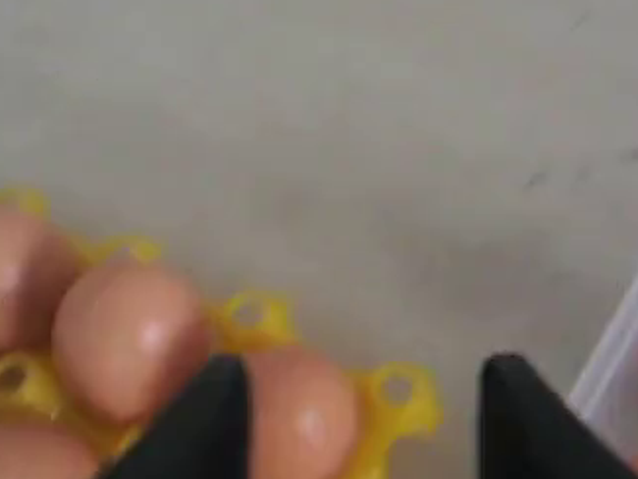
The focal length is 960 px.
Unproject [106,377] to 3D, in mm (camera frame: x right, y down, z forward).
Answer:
(-56, 36, 265)

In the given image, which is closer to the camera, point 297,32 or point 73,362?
point 73,362

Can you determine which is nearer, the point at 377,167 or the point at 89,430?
the point at 89,430

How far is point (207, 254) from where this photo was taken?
0.352m

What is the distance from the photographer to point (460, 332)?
1.039ft

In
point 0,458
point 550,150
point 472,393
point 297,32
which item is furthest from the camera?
point 297,32

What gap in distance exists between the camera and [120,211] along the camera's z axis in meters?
0.371

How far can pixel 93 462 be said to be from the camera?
92 mm

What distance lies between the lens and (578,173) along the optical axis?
0.343m

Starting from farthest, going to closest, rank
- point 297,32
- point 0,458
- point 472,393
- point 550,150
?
point 297,32 > point 550,150 > point 472,393 > point 0,458

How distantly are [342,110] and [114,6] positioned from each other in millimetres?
128

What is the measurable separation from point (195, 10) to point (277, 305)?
0.184 m

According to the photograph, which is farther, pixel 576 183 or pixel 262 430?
pixel 576 183

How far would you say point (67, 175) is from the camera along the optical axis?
0.386 metres

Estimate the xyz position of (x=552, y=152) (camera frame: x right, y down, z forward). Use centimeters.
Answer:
(8.6, -3.2, 35.0)

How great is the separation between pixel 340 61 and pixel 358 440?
0.180 m

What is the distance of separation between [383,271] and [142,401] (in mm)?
234

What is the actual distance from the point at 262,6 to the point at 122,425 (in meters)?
0.344

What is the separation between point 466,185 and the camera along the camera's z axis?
0.349 meters

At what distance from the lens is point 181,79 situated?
1.329 feet

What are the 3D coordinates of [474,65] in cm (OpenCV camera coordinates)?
(6.2, -7.0, 38.1)

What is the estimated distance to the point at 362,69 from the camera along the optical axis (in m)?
0.390

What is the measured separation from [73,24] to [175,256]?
0.143m
